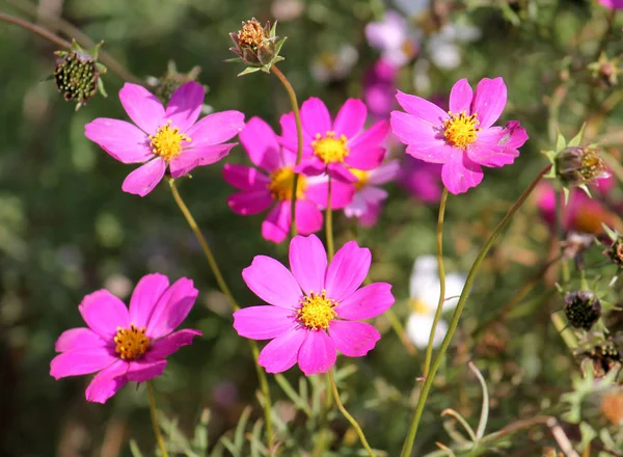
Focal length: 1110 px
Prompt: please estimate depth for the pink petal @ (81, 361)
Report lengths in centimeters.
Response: 46.0 cm

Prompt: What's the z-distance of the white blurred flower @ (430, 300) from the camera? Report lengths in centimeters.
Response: 73.4 cm

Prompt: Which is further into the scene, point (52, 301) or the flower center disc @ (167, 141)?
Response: point (52, 301)

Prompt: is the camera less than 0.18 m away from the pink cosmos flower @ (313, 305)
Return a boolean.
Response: false

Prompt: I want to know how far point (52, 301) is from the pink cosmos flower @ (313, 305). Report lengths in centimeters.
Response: 34.7 cm

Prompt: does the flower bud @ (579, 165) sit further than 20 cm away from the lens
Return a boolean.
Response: true

